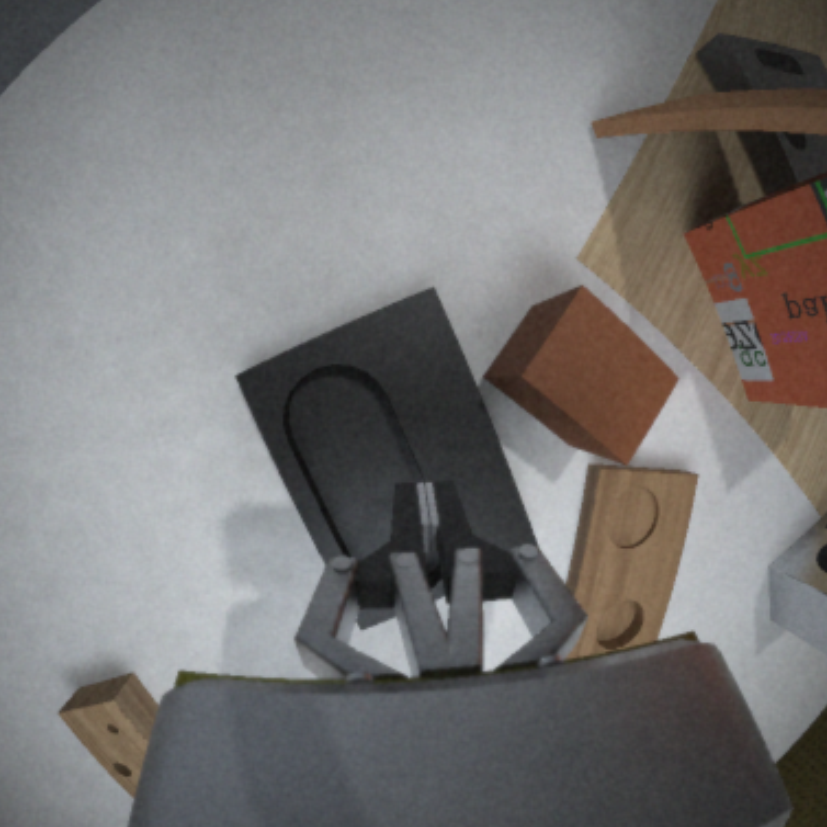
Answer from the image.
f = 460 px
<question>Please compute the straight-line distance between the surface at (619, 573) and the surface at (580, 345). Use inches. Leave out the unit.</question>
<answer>4.5</answer>
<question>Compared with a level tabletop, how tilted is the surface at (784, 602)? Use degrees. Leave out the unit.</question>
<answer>90</answer>
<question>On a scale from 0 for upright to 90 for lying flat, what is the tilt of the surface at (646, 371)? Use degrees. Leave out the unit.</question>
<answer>90</answer>
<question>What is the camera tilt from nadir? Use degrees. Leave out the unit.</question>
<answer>7</answer>
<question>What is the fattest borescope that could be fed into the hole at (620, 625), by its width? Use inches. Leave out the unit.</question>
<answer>1.1</answer>
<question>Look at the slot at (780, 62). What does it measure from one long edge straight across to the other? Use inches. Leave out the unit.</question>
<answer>0.6</answer>
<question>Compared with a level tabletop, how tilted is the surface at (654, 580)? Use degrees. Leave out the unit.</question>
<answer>0</answer>
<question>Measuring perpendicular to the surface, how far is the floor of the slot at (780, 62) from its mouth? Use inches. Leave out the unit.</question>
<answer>0.6</answer>
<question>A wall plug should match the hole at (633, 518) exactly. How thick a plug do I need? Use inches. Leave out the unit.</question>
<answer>1.1</answer>
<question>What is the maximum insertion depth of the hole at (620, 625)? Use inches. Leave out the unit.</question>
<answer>0.4</answer>
